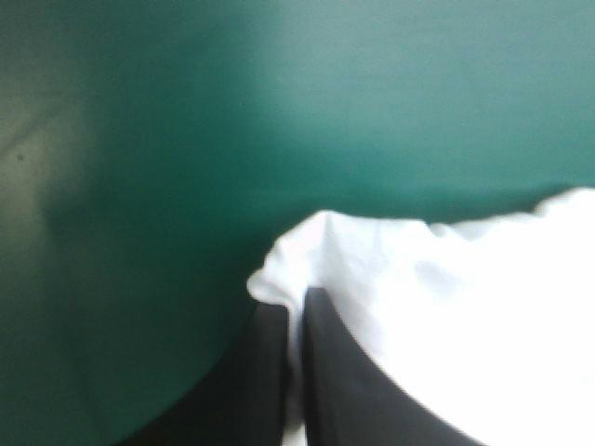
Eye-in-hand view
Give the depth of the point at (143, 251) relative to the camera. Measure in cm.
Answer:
12.9 centimeters from the camera.
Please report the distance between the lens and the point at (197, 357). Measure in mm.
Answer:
About 145 millimeters from the camera.
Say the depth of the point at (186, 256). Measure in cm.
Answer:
Close to 13.1 centimeters.
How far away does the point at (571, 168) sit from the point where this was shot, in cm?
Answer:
Approximately 13.7 centimeters.
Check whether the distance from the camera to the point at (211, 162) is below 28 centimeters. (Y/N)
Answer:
Y
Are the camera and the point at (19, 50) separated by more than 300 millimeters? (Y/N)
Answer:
N
